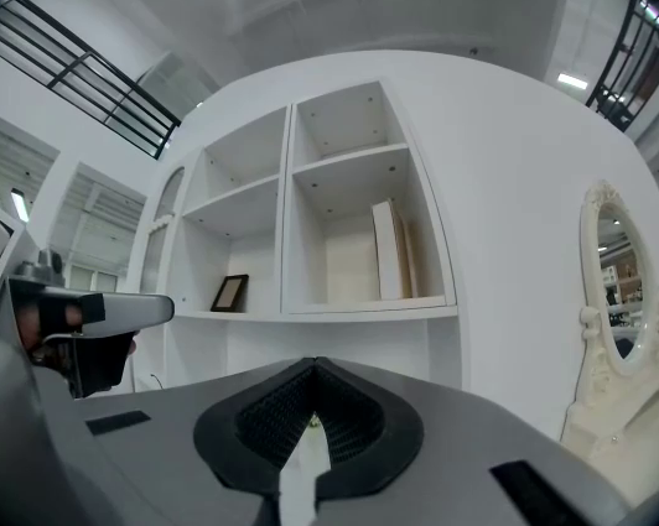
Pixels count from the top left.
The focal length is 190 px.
- Which is the far one, point <208, 120> or point <226, 264>?
- Point <208, 120>.
- Which is the far one, point <387, 107> or point <227, 134>?
- Point <227, 134>.
- Which is the far one, point <481, 250> or point <245, 272>?
- Point <245, 272>.
